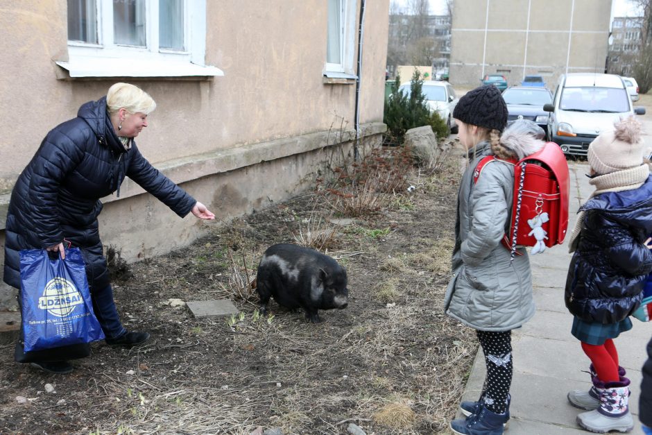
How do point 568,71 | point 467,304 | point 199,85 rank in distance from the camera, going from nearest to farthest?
1. point 467,304
2. point 199,85
3. point 568,71

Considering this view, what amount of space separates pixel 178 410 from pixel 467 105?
228 cm

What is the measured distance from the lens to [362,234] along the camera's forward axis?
7074mm

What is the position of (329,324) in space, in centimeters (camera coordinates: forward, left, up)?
(465, -2, -85)

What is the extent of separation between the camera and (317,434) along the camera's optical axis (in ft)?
10.3

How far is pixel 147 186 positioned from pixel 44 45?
141 cm

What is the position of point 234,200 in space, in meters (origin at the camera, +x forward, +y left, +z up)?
(6.98, 1.10, 0.20)

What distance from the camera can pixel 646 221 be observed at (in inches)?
113

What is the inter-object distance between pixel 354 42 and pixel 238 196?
4.35m

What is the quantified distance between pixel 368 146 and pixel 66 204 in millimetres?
7922

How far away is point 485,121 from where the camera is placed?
2.90 meters

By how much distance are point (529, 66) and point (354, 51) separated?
50692mm

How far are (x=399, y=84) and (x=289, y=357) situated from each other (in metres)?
12.5

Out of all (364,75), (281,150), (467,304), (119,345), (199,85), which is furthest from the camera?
(364,75)

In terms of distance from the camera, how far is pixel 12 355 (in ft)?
12.1

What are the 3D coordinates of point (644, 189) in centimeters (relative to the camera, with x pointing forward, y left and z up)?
(298, -163, 15)

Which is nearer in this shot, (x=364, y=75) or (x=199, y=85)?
(x=199, y=85)

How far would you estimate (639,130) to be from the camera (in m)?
2.99

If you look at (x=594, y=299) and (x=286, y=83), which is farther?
(x=286, y=83)

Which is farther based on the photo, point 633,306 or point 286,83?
point 286,83

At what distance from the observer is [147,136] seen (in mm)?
5418

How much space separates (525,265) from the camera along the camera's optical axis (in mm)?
2986

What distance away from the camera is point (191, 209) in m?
3.99
